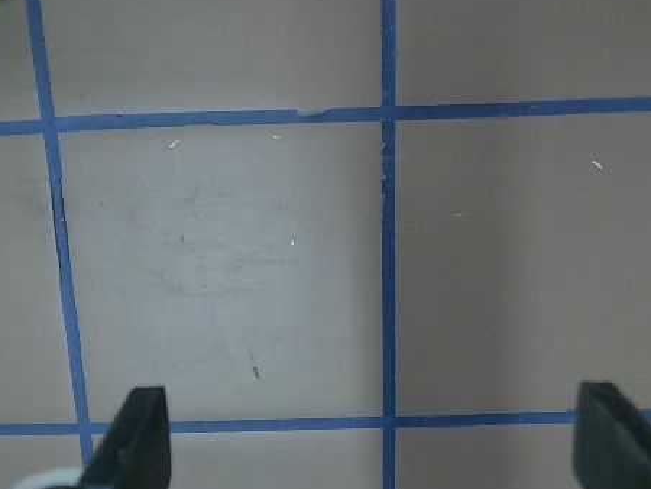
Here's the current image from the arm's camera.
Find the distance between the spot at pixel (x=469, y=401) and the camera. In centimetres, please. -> 52.5 cm
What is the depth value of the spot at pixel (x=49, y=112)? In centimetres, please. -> 47.1 cm
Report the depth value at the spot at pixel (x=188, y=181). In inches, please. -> 19.0 in
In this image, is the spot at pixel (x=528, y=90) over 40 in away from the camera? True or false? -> false
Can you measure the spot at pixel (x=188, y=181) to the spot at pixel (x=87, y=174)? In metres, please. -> 0.072 m
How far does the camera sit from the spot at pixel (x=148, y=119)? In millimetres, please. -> 472 mm
